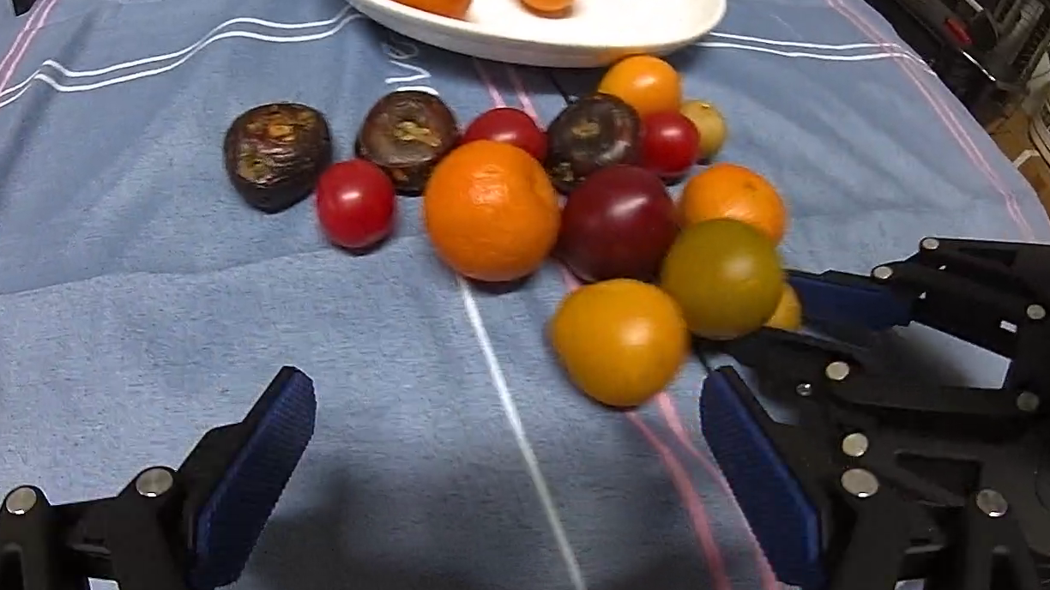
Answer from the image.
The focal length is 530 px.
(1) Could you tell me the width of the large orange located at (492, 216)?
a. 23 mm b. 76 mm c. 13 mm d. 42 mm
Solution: d
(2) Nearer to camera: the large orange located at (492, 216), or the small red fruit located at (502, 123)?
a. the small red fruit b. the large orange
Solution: b
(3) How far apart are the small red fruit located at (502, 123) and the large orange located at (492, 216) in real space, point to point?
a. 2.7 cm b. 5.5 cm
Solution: b
